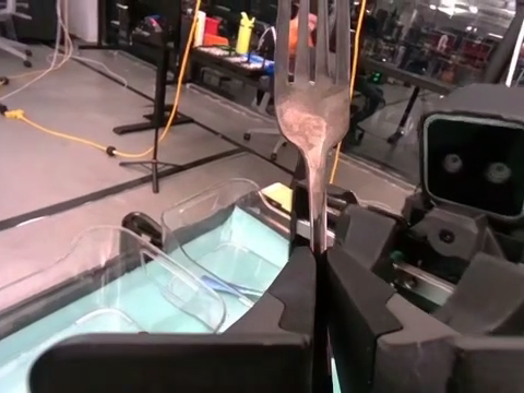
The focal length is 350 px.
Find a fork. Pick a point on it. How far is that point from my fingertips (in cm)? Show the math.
Where the fingertips would meet: pixel (316, 262), depth ≈ 11.0 cm
Fork: pixel (313, 98), depth ≈ 11.4 cm
Forward = object depth − fingertip depth = 11.4 − 11.0 = 0.4 cm
Right of the fingertips ≈ 0.0 cm
Down from the fingertips ≈ -5.2 cm
Total distance = √(forward² + right² + down²) = √(0.4² + 0.0² + (-5.2)²) = 5.2 cm
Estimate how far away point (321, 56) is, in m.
0.114
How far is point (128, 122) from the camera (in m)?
2.911
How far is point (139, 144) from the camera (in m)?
2.630
